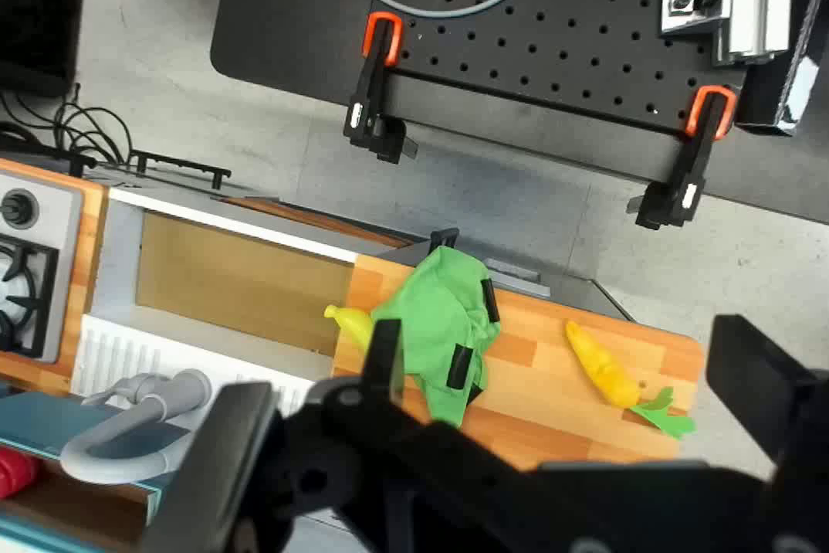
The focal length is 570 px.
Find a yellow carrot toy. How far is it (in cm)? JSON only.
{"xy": [608, 376], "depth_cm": 57.5}
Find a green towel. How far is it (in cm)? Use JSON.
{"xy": [437, 304], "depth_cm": 61.1}
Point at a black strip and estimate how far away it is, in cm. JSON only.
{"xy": [461, 353], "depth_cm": 57.8}
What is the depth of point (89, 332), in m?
0.707
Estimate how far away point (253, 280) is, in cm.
77.4
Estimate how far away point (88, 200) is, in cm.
69.4
